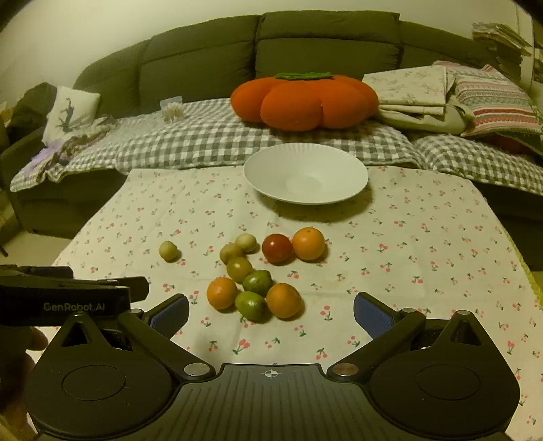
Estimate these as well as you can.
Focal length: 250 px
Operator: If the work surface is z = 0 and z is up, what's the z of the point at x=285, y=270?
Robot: 0.000 meters
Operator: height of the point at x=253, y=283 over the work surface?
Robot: 0.018 meters
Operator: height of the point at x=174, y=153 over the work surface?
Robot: 0.039 meters
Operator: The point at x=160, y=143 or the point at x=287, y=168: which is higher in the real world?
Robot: the point at x=160, y=143
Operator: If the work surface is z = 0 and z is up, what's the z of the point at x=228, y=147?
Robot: 0.040 meters
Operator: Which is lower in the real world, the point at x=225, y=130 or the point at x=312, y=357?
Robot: the point at x=312, y=357
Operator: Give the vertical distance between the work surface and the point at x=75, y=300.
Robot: 0.141 meters
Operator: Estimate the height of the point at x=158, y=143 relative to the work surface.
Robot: 0.062 meters
